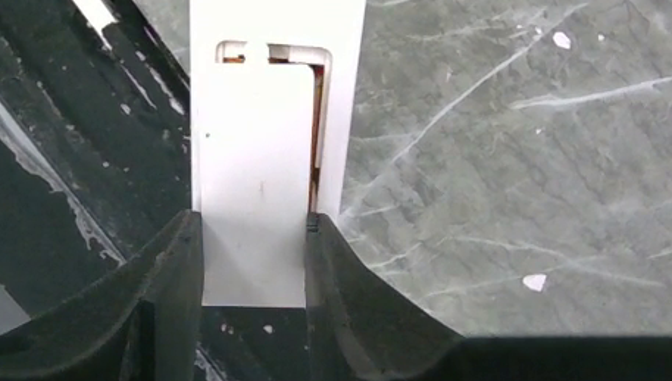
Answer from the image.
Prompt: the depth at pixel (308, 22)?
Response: 12.3 cm

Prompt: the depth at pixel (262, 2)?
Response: 12.0 cm

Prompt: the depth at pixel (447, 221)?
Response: 28.5 cm

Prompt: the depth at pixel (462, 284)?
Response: 29.5 cm

